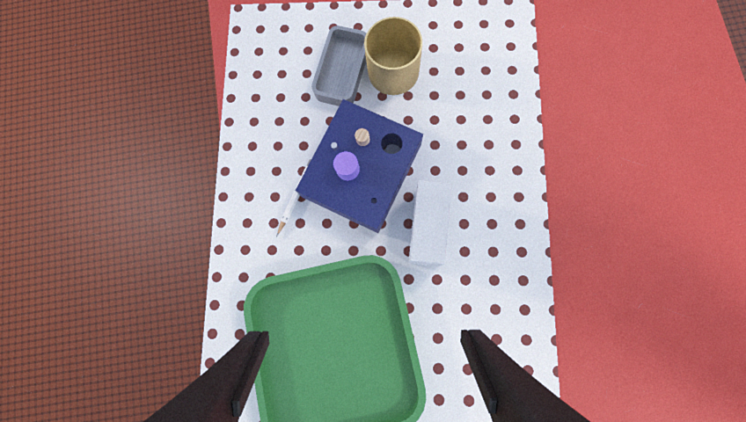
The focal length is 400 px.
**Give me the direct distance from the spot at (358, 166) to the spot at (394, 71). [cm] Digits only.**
10

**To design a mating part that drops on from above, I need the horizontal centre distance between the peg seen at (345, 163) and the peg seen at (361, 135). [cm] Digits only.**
3

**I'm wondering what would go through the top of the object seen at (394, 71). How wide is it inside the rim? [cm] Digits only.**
5

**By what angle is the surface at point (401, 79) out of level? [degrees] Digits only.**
90

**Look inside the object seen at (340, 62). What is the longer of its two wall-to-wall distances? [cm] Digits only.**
8

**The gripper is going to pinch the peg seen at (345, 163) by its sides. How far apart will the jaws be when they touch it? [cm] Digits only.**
2

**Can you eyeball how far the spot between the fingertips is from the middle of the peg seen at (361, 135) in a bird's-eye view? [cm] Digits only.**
16

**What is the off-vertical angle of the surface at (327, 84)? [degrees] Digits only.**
90

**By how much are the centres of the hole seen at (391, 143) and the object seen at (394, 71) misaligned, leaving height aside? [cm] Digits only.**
10

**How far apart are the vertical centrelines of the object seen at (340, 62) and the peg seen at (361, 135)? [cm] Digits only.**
10

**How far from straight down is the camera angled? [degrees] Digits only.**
11

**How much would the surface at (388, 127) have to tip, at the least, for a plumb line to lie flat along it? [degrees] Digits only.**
90

